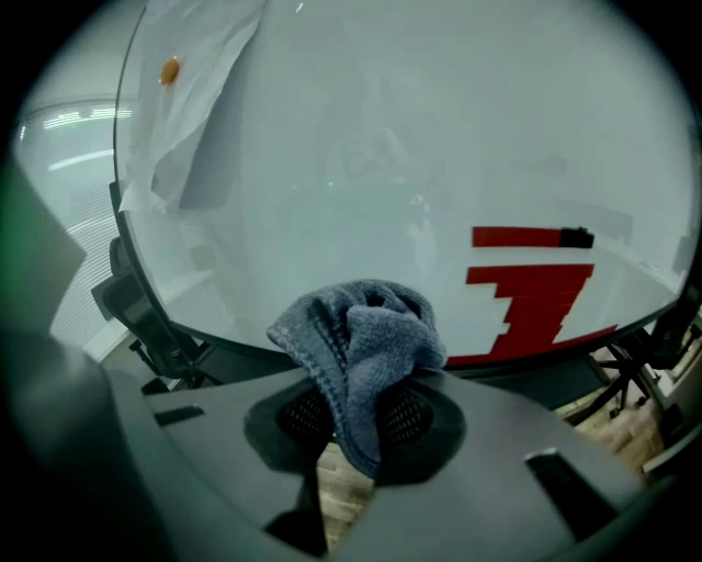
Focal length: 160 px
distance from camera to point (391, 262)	0.395 m
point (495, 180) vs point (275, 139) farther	point (275, 139)
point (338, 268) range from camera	0.426 m
